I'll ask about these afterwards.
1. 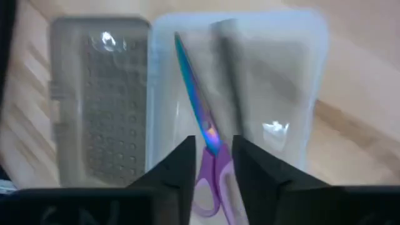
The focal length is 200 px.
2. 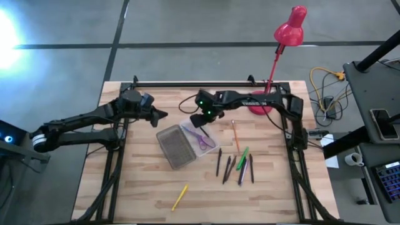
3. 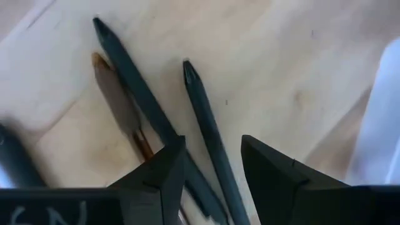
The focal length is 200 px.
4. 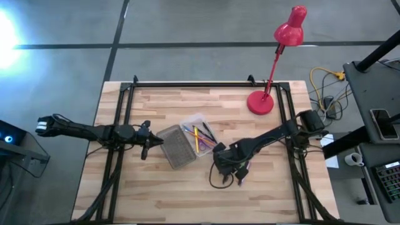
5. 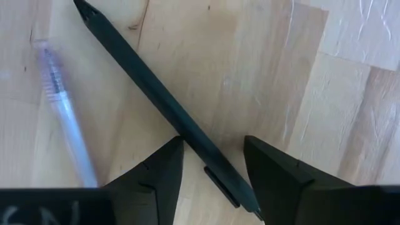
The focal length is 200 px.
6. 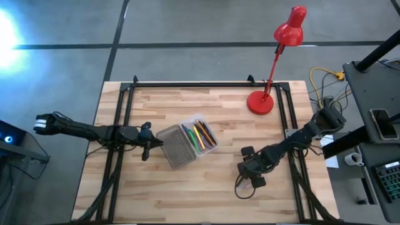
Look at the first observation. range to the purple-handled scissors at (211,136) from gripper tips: 8 cm.
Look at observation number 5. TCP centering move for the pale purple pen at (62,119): 8 cm left, 2 cm up.
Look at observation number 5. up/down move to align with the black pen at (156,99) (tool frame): 3 cm up.
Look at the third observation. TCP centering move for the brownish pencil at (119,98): 6 cm left, 2 cm up.
